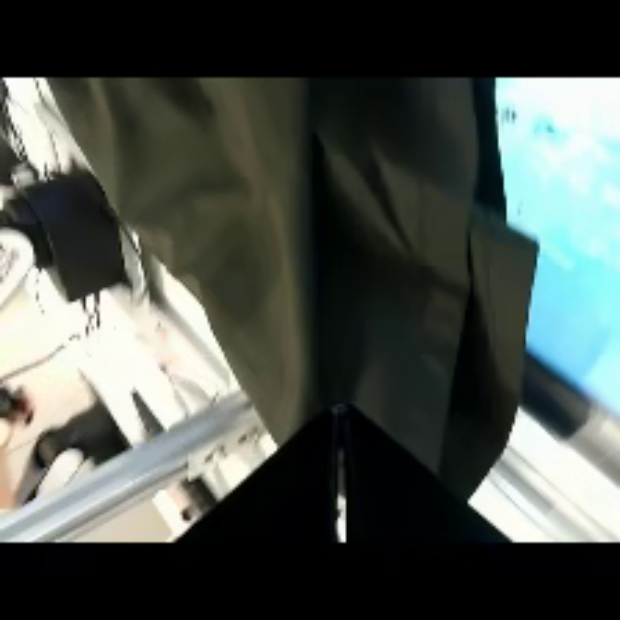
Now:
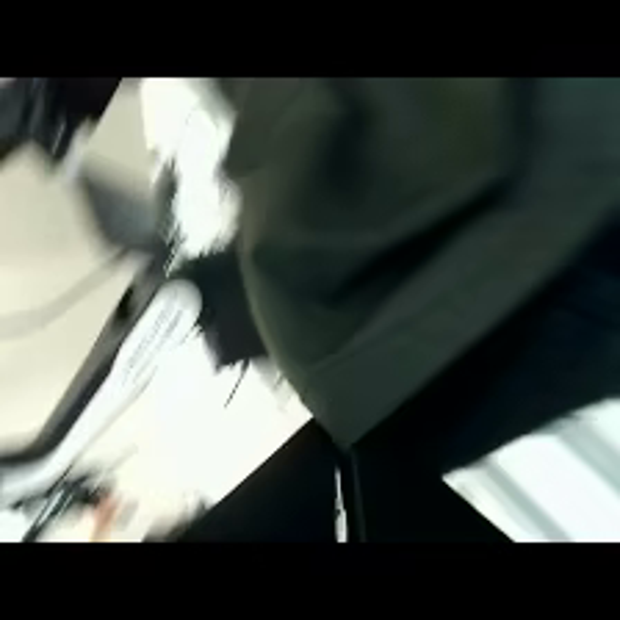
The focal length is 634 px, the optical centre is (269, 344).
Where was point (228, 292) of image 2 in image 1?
[69, 223]
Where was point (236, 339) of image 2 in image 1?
[85, 271]
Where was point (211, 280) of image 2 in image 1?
[49, 212]
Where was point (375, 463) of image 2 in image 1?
on the gripper
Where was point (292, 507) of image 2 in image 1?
on the gripper
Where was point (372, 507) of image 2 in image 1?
on the gripper
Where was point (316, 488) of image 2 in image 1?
on the gripper
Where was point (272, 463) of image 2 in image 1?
on the gripper
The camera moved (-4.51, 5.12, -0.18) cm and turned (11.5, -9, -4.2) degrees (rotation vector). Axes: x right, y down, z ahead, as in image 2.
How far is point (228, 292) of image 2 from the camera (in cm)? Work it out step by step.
Match in image 1: (69, 223)
Lens distortion: small
Without the rotation = (69, 223) rotated by (-11.5, 9, 4.2) degrees = (181, 344)
Shift in y = 344 − 292 = 52 px
Pixels from centre = 344 − 344 = 0 px
Depth = (focal length × move down − pixels from centre × move ahead) ÷ shift = (634 × 5.12 − 0 × (-0.18)) ÷ 52 = (3246.08 − 0) ÷ 52 = 3246.08 ÷ 52 = 62.4 cm
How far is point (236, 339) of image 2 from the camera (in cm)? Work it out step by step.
Match in image 1: (85, 271)
Lens distortion: small
Without the rotation = (85, 271) rotated by (-11.5, 9, 4.2) degrees = (191, 390)
Shift in y = 390 − 339 = 51 px
Pixels from centre = 390 − 344 = 46 px
Depth = (focal length × move down − pixels from centre × move ahead) ÷ shift = (634 × 5.12 − 46 × (-0.18)) ÷ 51 = (3246.08 − (-8.28)) ÷ 51 = 3254.36 ÷ 51 = 63.8 cm
